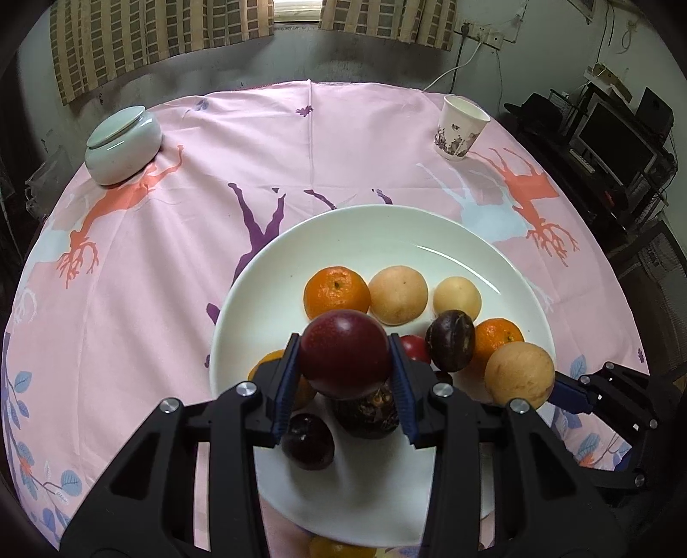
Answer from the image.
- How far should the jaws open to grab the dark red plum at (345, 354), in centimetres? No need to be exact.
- 4 cm
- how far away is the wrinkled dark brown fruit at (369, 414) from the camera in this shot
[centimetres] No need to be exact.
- 13 cm
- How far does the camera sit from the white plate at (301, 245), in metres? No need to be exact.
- 0.20 m
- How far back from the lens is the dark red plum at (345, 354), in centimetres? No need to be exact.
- 10 cm
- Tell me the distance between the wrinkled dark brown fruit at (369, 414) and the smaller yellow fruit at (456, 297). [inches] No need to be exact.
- 4 in
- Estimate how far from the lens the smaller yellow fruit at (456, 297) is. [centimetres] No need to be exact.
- 18 cm
